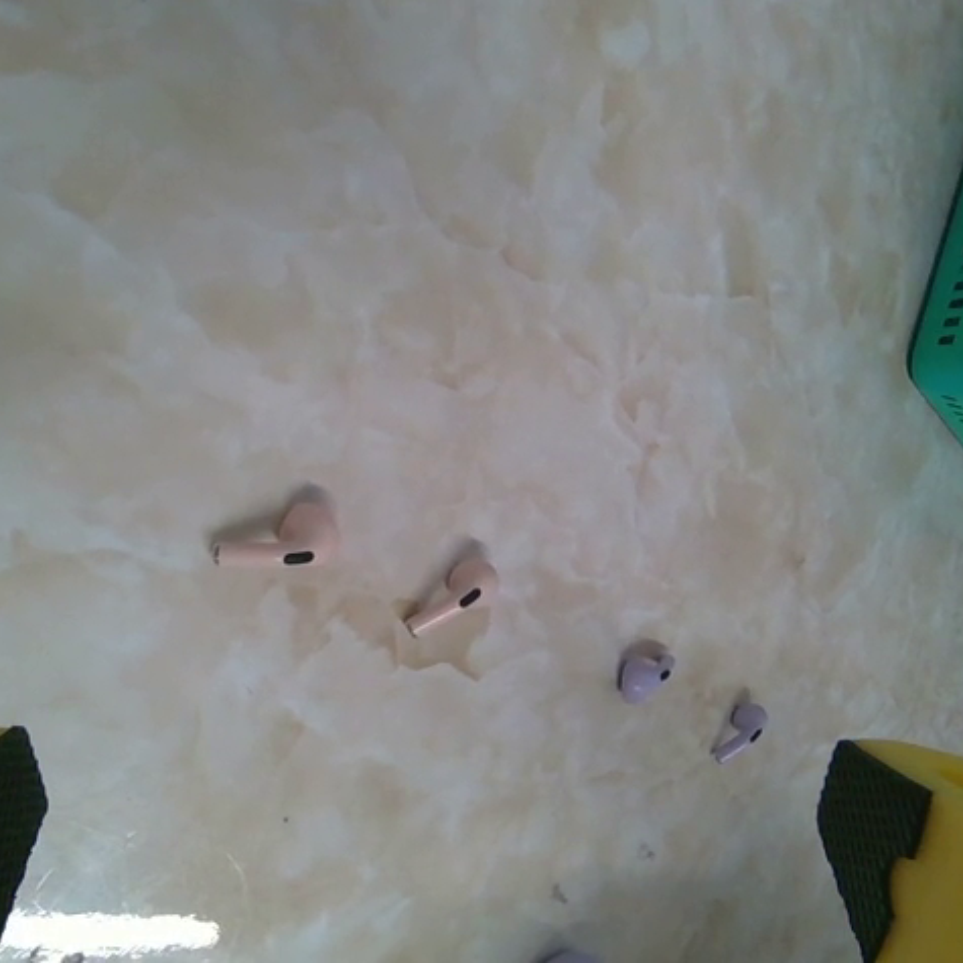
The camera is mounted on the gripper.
Query: A gripper starting at the camera moves straight at a fixed speed. Which of the lilac earbud seen at (x=747, y=718) or the pink-beige earbud seen at (x=471, y=582) takes less time to reach?
(A) the lilac earbud (B) the pink-beige earbud
Result: (B) the pink-beige earbud
Query: To push the lilac earbud seen at (x=747, y=718) toward the pink-beige earbud seen at (x=471, y=582), should I put my hand on the right or left side of the lilac earbud seen at (x=747, y=718), as seen from the camera?
(A) left (B) right
Result: (B) right
Query: The lilac earbud seen at (x=747, y=718) should sit in the middle of the final image. Adding canvas is not allowed, only trimming: which side, right or left?
(A) left (B) right
Result: (A) left
